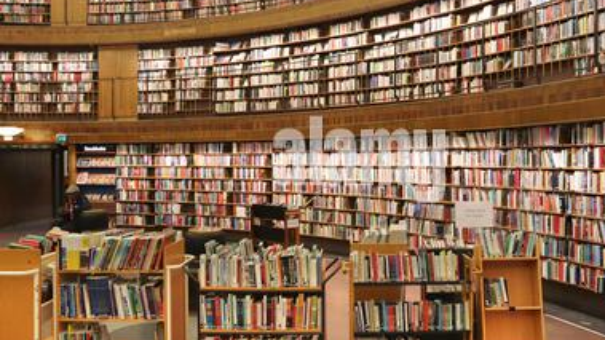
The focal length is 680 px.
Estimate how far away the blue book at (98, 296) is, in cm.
482.0
